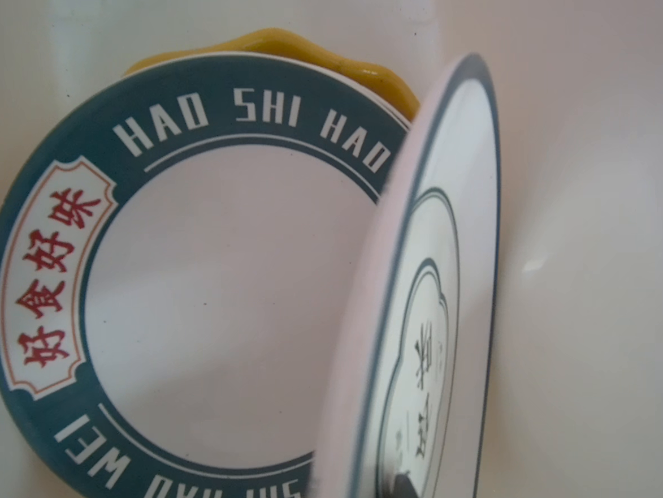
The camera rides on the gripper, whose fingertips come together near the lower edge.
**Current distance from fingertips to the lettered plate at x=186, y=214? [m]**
roughly 0.122 m

